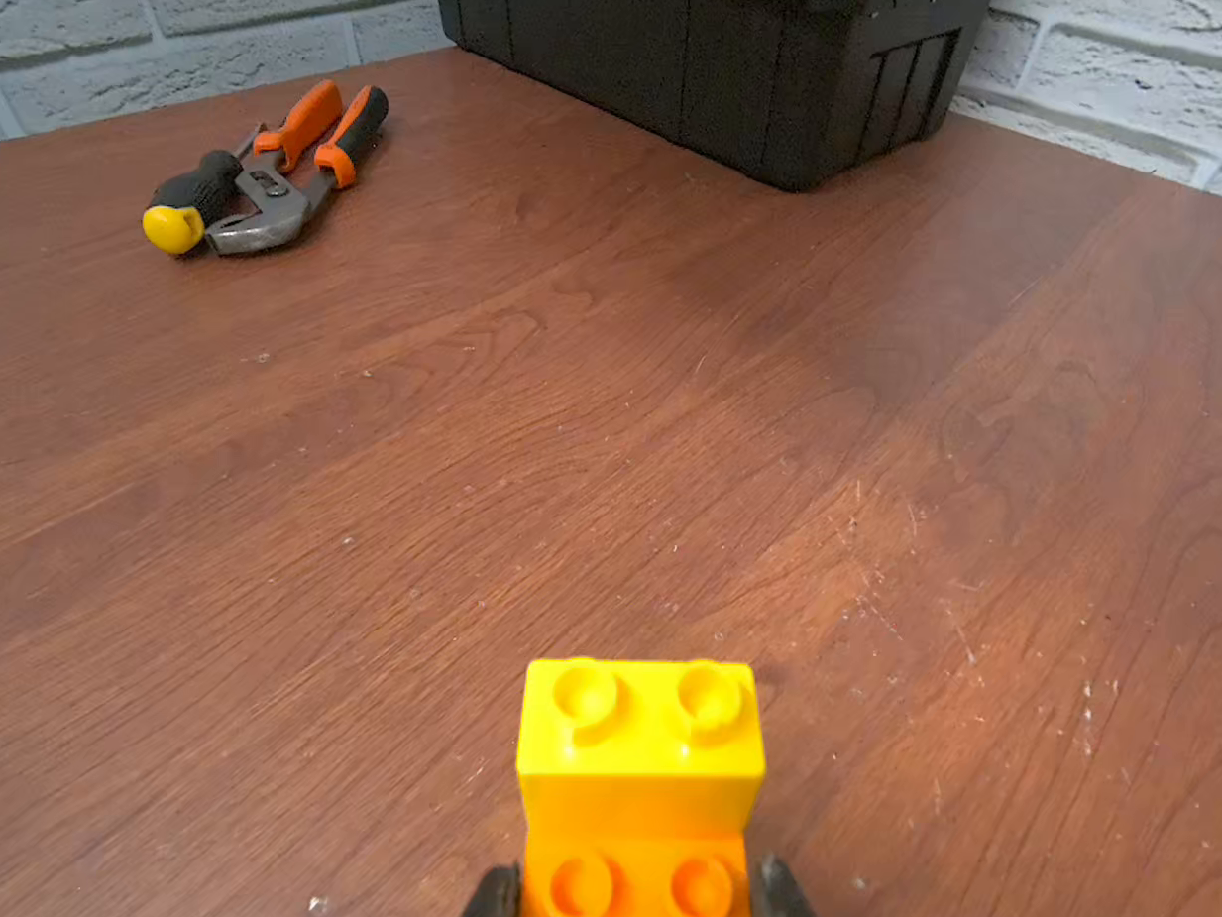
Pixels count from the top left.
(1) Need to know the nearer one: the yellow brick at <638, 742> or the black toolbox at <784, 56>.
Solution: yellow brick
